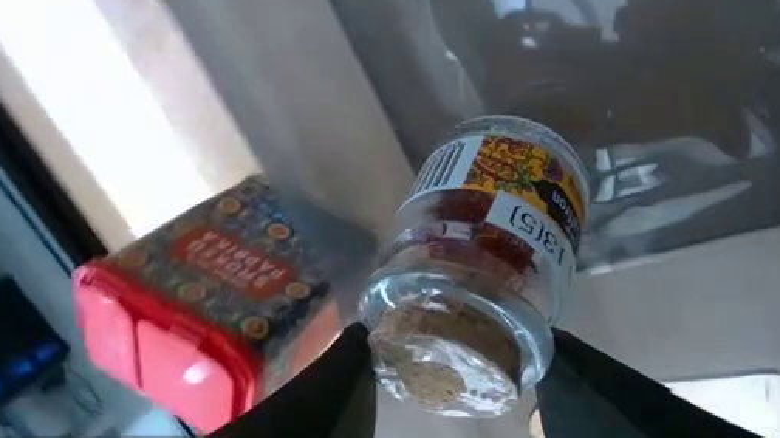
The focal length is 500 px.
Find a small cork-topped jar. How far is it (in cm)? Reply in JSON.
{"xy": [466, 290], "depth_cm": 8.8}
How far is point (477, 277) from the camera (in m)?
0.090
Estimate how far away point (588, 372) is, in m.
0.081
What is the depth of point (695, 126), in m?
0.134
